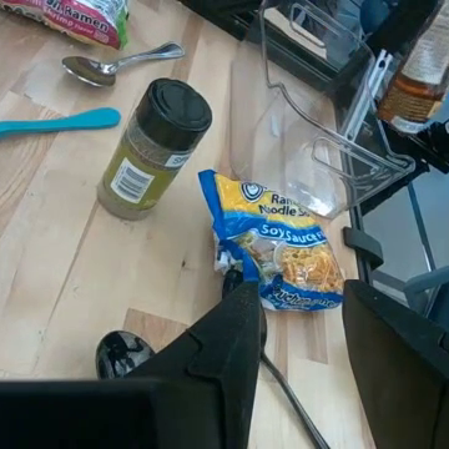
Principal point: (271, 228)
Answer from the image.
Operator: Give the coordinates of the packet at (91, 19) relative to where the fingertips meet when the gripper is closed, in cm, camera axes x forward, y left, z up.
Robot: (25.2, 17.2, 20.8)
